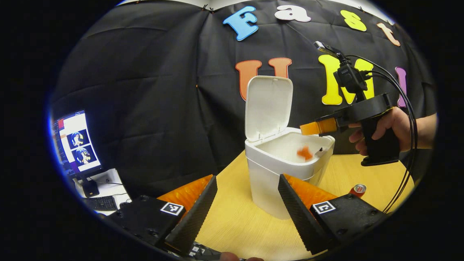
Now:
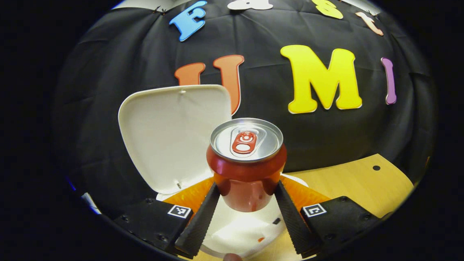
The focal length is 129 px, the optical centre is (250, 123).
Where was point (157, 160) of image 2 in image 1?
[255, 115]
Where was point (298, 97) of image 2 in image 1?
[329, 93]
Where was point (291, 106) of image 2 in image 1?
[324, 99]
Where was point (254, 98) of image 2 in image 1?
[298, 90]
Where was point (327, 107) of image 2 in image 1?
[349, 102]
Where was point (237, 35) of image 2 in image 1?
[285, 41]
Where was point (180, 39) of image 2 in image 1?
[238, 39]
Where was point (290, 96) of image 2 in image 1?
[324, 92]
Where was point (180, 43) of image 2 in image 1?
[237, 42]
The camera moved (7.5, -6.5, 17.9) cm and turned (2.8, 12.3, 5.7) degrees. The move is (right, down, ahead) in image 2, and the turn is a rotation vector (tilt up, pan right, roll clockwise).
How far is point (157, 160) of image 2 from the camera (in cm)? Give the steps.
Match in image 1: (255, 115)
Lens distortion: too large to triangulate
Depth by eye ≈ 14.5 cm
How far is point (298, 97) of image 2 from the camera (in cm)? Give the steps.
Match in image 1: (329, 93)
Lens distortion: too large to triangulate
Depth by eye ≈ 44.3 cm
